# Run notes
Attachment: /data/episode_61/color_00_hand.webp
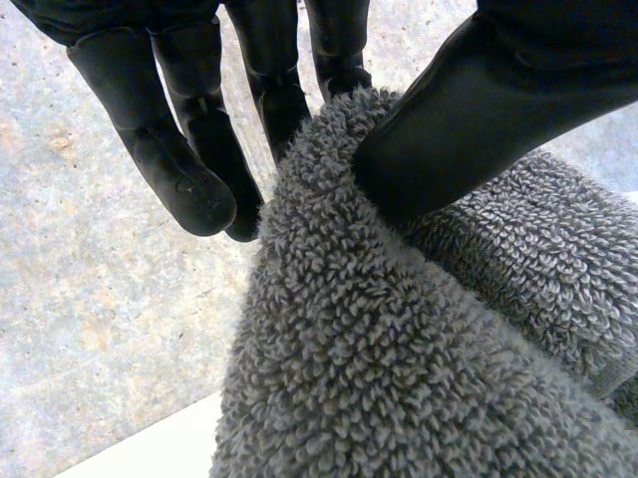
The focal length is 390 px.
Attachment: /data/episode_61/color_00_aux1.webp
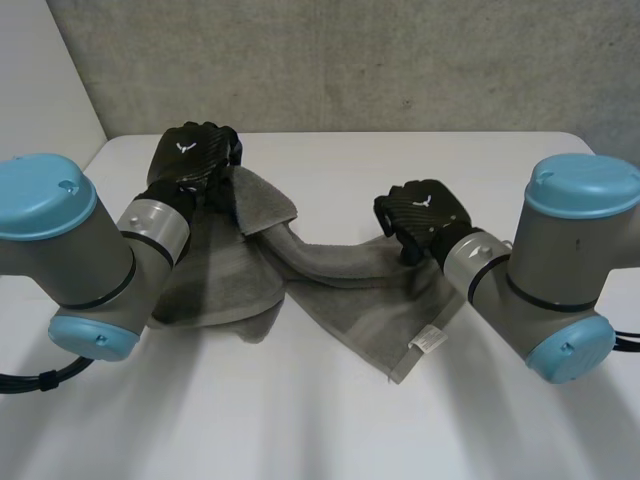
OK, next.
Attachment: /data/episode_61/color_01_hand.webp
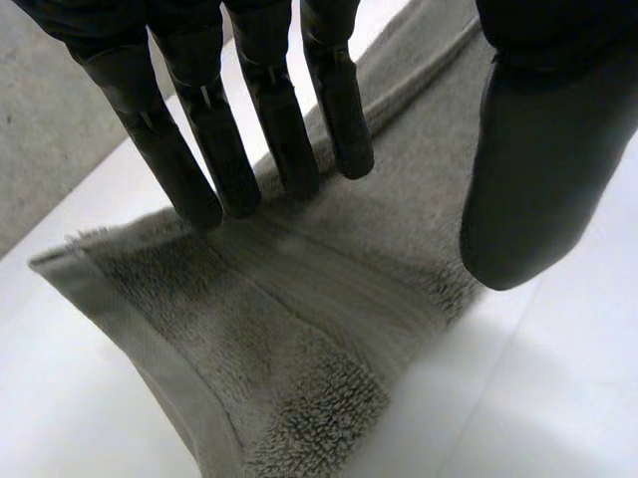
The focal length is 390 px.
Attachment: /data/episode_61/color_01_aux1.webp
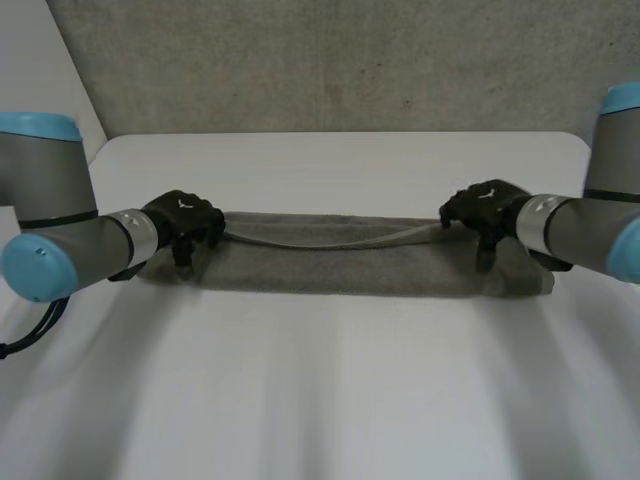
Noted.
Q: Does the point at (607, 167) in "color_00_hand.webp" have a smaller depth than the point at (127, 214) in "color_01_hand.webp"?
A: No.
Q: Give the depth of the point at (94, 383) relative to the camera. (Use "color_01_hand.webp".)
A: Approximately 23.8 centimeters.
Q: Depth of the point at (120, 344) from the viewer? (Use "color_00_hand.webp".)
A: Approximately 54.4 centimeters.
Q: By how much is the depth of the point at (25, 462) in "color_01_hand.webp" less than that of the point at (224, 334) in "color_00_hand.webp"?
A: 36.8 centimeters.
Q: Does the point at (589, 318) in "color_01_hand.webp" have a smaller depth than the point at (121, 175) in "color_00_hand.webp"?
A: Yes.
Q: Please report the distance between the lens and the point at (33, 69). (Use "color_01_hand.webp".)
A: Approximately 45.2 centimeters.
